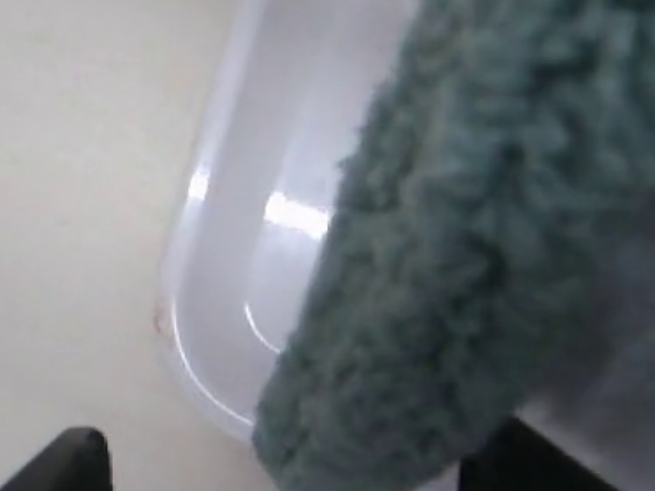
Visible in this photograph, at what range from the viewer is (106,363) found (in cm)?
20.0

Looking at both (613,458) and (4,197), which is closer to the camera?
(613,458)

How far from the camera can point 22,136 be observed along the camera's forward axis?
0.210m

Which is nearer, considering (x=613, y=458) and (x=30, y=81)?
(x=613, y=458)

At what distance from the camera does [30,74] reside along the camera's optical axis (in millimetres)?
211

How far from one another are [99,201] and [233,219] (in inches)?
1.32

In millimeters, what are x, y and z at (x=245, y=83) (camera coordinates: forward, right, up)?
(203, -19, 38)

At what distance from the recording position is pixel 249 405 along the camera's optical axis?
19.3 cm

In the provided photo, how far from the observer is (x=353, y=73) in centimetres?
20.0

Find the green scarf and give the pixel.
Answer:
[516,192]

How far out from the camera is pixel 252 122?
0.202 m

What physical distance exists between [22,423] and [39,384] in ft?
0.034

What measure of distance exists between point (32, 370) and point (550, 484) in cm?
14.3

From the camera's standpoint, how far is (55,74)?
0.690 ft

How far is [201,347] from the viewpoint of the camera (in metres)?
0.197

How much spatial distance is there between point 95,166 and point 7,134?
0.025 metres

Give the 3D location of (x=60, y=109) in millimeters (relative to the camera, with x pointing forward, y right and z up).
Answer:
(209, -65, 33)
